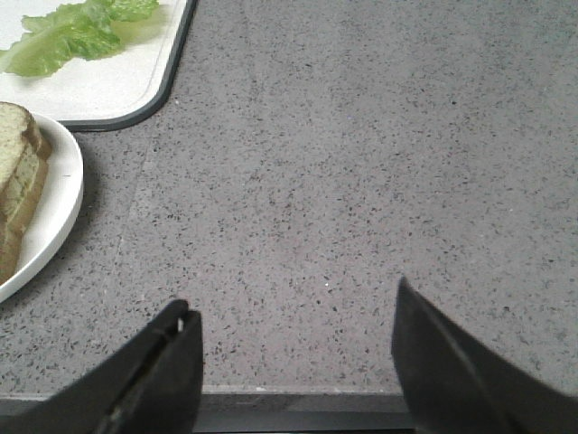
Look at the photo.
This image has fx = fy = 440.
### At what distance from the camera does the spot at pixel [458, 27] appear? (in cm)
41.0 cm

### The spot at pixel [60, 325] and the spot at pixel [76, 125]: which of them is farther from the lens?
the spot at pixel [76, 125]

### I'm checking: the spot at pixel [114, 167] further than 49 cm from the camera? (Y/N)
N

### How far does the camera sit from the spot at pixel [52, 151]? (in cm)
33.3 cm

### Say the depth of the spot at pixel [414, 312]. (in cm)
9.9 cm

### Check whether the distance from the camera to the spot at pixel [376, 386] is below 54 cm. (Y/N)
Y

